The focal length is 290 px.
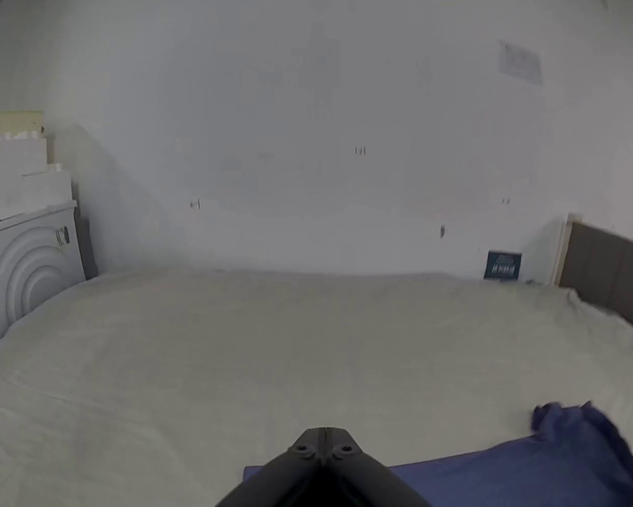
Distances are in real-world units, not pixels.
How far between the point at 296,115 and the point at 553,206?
114.5 centimetres

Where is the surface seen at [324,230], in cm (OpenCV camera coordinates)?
(3.2, -9.0, 111.6)

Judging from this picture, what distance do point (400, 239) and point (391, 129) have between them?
1.394 ft

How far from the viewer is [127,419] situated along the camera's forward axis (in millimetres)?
349

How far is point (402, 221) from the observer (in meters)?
1.089

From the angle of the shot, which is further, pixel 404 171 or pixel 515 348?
pixel 404 171

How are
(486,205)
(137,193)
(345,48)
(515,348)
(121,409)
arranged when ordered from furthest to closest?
(137,193)
(486,205)
(345,48)
(515,348)
(121,409)

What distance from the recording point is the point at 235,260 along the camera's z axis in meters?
1.165

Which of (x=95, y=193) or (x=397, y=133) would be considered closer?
(x=397, y=133)

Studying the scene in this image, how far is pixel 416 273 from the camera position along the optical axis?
3.659ft

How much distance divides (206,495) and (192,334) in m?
0.406

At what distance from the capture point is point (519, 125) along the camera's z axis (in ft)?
3.123

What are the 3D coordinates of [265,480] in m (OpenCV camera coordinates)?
(-0.015, 0.063, 0.064)

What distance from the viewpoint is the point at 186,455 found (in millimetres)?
303

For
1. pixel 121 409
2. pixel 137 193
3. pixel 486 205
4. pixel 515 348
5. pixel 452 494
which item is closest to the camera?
pixel 452 494

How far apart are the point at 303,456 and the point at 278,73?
1189mm

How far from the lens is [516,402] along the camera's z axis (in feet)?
1.274

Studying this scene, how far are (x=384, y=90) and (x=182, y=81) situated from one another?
0.792 metres

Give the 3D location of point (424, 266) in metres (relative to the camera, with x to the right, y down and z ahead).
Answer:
(0.435, 0.042, 1.123)

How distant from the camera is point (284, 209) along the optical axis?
1109 mm

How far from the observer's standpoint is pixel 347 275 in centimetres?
113.4

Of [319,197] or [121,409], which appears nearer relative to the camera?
[121,409]

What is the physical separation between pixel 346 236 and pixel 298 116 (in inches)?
19.37
